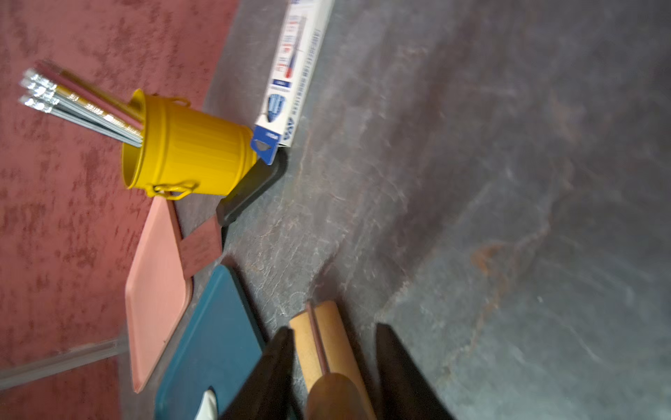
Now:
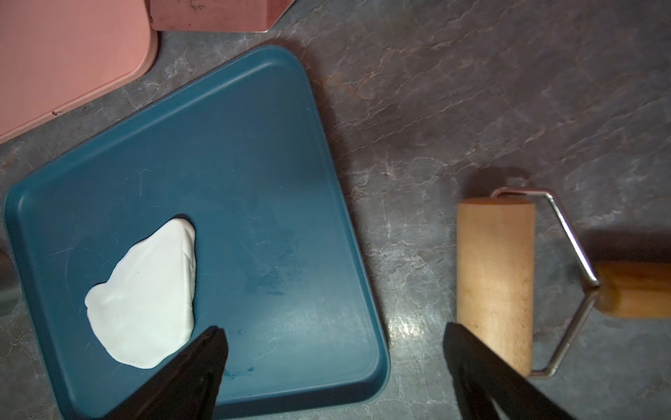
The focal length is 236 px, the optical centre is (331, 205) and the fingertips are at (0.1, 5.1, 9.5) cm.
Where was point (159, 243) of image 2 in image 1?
[201, 413]
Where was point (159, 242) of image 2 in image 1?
[201, 413]
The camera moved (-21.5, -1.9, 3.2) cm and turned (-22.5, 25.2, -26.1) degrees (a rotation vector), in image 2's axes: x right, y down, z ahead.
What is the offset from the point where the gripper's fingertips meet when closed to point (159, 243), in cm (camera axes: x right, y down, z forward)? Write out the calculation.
Match in image 1: (201, 413)
Lens distortion: small
Corrected for the turn = (201, 413) rotated by (22.5, -25.2, 26.1) degrees = (-24, 233)
Disparity in x = -24 − 159 = -183 px
Pixels from centre = -24 − 331 = -355 px
Depth = (focal length × move right − pixels from centre × move ahead) ÷ disparity = (236 × (-21.5) − (-355) × 3.2) ÷ (-183) = (-5074 − (-1136)) ÷ (-183) = -3938 ÷ (-183) = 21.5 cm
Right of the camera ≈ -15.7 cm
Down from the camera ≈ 3.2 cm
From the fingertips = (right, down, depth) − fingertips = (-15.7, 3.2, 21.5) − (0.1, 5.1, 9.5) = (-15.8, -1.9, 12.0) cm
Between the fingers? no
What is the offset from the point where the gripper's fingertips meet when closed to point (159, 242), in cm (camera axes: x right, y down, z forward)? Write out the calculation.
Match in image 1: (201, 413)
Lens distortion: small
Corrected for the turn = (201, 413) rotated by (22.5, -25.2, 26.1) degrees = (-24, 233)
Disparity in x = -24 − 159 = -183 px
Pixels from centre = -24 − 331 = -355 px
Depth = (focal length × move right − pixels from centre × move ahead) ÷ disparity = (236 × (-21.5) − (-355) × 3.2) ÷ (-183) = (-5074 − (-1136)) ÷ (-183) = -3938 ÷ (-183) = 21.5 cm
Right of the camera ≈ -15.7 cm
Down from the camera ≈ 3.1 cm
From the fingertips = (right, down, depth) − fingertips = (-15.7, 3.1, 21.5) − (0.1, 5.1, 9.5) = (-15.8, -2.0, 12.0) cm
Between the fingers? no
